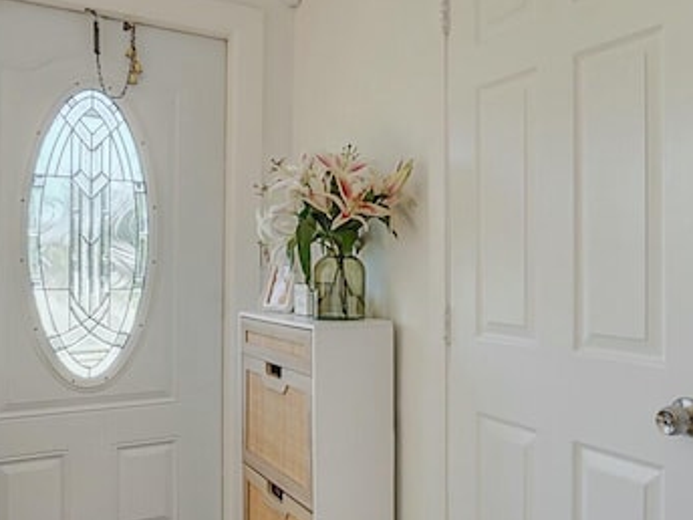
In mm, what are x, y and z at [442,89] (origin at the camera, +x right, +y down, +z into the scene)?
(269, -471, 1827)

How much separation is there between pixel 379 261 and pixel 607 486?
1.05 meters

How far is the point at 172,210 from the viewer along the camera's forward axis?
2.64 m

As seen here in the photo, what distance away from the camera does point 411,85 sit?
6.48 feet

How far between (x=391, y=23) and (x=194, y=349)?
4.67 feet

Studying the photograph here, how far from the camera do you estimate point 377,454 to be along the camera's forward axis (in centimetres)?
196

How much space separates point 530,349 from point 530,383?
0.26 ft

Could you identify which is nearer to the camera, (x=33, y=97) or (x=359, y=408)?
(x=359, y=408)

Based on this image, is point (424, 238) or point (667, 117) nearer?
point (667, 117)

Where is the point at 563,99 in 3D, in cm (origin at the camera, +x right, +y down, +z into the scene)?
(48, -35, 142)

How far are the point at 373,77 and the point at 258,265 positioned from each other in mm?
923

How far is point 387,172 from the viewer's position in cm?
209

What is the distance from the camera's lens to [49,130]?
2481 millimetres

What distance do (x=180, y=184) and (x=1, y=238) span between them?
61 cm

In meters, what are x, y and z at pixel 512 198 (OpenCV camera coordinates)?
(0.40, -0.15, 1.57)

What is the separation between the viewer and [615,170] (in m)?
1.29

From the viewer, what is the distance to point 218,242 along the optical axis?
2.72 metres

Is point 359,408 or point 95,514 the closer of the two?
point 359,408

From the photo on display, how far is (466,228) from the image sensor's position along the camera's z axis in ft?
5.66

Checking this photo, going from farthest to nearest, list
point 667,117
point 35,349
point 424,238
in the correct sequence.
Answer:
point 35,349, point 424,238, point 667,117

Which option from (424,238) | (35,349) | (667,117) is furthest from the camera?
(35,349)

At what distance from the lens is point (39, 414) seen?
2.46 m

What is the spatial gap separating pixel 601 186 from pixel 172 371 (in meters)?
1.85
